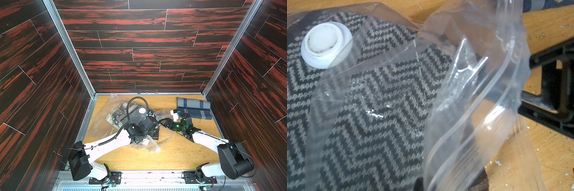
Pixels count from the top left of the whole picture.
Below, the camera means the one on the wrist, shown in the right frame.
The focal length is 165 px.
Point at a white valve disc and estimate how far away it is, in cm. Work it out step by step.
Pixel: (325, 44)
Endpoints: (326, 22), (326, 68)
Apparent span = 68 − 22 = 46 px
Physical span ≈ 4.9 cm
Depth = focal length × physical span ÷ apparent span = 165 × 4.9 ÷ 46 = 17.6 cm
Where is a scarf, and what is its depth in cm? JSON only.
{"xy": [358, 120], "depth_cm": 14.9}
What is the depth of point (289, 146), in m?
0.14
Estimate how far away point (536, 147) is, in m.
0.28
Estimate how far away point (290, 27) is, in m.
0.19
